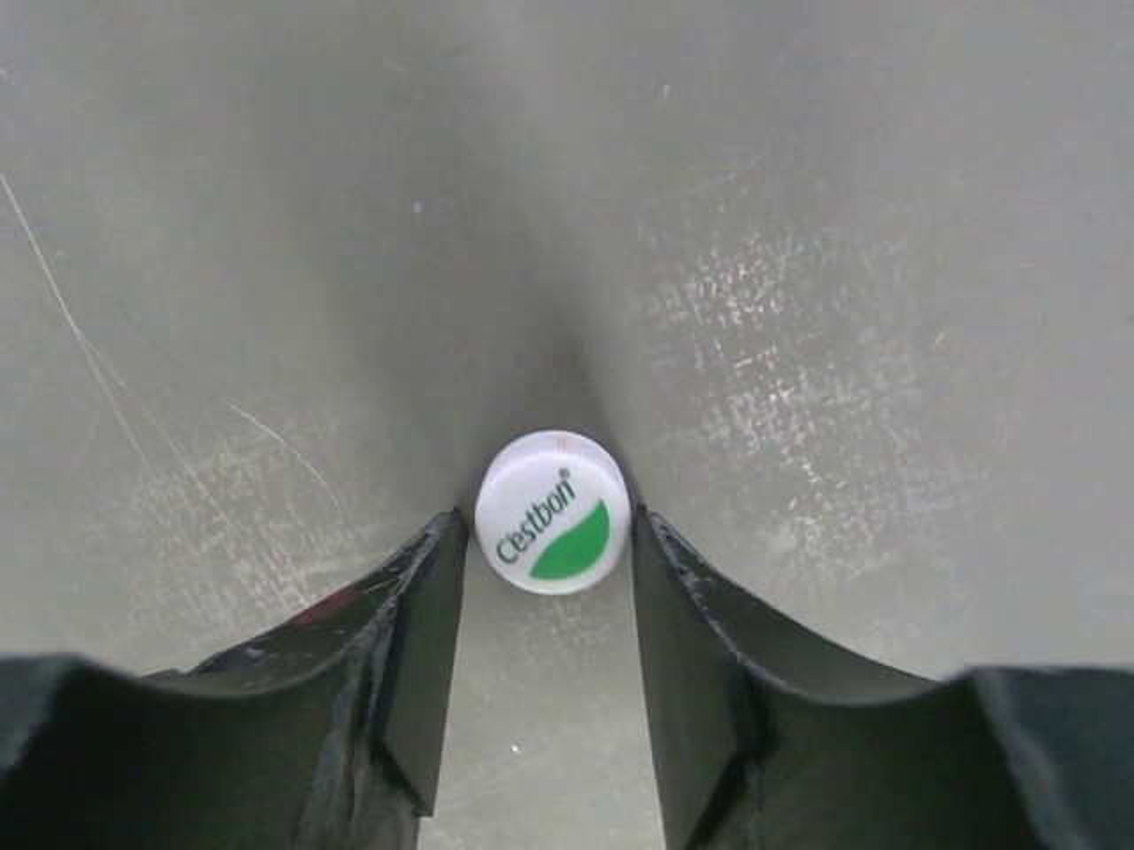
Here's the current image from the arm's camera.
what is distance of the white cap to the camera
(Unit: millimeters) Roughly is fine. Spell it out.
One hundred forty millimetres.

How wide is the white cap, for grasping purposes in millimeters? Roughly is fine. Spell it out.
Thirty-one millimetres.

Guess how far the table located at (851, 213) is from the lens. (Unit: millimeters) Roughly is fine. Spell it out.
One hundred thirty-nine millimetres.

